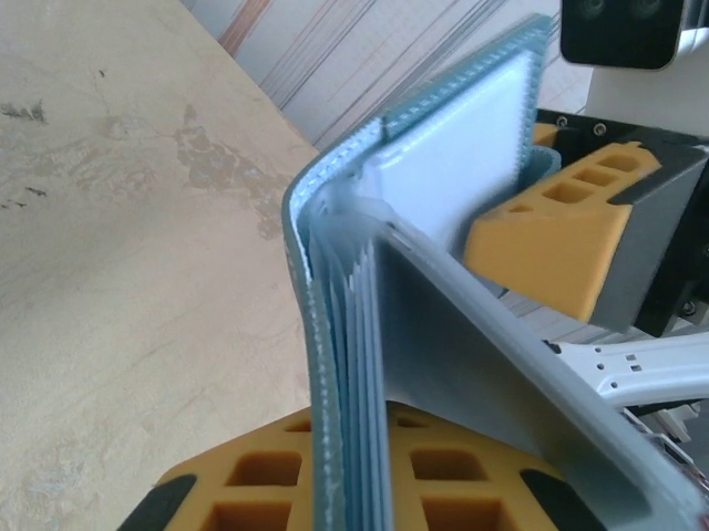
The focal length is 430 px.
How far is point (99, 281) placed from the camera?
0.992 feet

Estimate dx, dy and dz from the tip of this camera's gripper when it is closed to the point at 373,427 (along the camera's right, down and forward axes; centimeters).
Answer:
(0.2, -1.2, -3.6)

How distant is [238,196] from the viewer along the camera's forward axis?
0.45 m

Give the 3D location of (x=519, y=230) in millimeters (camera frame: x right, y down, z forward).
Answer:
(45, -9, 116)

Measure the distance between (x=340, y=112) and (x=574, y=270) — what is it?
1.935 ft

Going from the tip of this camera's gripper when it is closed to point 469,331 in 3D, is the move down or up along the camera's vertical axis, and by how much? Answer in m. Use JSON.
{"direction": "up", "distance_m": 0.023}

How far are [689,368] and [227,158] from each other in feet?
1.61

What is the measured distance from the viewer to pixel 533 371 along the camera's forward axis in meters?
0.06

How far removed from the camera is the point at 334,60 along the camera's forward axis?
0.62m

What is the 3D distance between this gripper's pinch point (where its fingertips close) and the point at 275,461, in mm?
26

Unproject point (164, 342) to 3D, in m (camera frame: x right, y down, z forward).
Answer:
(-0.136, 0.058, 0.314)

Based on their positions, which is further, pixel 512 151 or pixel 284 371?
pixel 284 371

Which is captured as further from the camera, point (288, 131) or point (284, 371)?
point (288, 131)

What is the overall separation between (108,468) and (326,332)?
258 millimetres

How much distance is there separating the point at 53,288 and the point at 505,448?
303 mm

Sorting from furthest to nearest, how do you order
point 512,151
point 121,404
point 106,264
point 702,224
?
point 106,264, point 121,404, point 702,224, point 512,151

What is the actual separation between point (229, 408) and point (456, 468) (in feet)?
0.94

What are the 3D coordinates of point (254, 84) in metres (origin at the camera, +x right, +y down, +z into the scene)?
(-0.132, -0.245, 0.591)

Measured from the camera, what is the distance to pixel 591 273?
117 mm

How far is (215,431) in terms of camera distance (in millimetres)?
306

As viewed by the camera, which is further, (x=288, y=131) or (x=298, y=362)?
(x=288, y=131)

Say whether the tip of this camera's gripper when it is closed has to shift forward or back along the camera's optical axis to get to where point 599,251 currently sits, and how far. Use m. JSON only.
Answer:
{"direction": "forward", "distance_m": 0.020}

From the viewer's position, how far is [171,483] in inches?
2.43

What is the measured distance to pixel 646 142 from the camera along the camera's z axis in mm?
138

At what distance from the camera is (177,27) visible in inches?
20.91

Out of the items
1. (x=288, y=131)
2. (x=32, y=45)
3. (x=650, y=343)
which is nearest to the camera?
(x=32, y=45)

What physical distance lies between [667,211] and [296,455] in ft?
0.41
